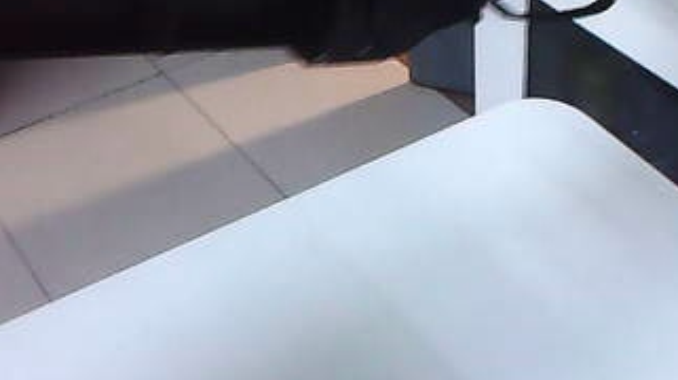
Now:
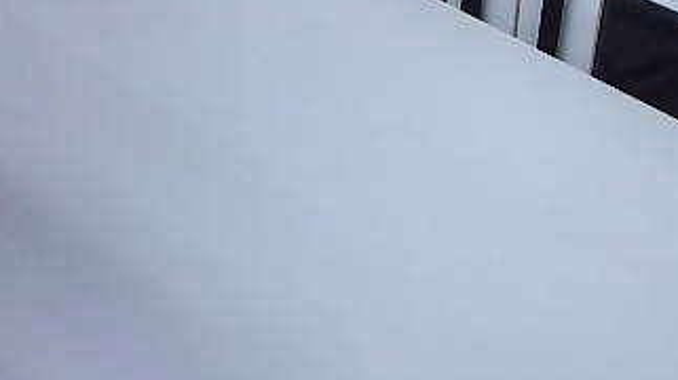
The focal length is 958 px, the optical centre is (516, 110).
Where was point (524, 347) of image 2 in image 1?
out of view
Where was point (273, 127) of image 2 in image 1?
out of view
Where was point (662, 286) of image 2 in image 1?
out of view
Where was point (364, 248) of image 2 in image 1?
out of view
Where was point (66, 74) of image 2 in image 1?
[371, 334]
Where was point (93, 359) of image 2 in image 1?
out of view
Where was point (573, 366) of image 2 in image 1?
out of view
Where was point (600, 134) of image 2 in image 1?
out of view
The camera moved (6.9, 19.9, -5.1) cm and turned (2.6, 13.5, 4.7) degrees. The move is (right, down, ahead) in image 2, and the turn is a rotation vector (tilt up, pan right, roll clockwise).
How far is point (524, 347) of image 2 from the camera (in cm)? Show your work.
In image 1: out of view, so can't triangulate
Estimated depth ≈ 45.8 cm
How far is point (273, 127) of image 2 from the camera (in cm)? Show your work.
In image 1: out of view, so can't triangulate
Estimated depth ≈ 57.8 cm
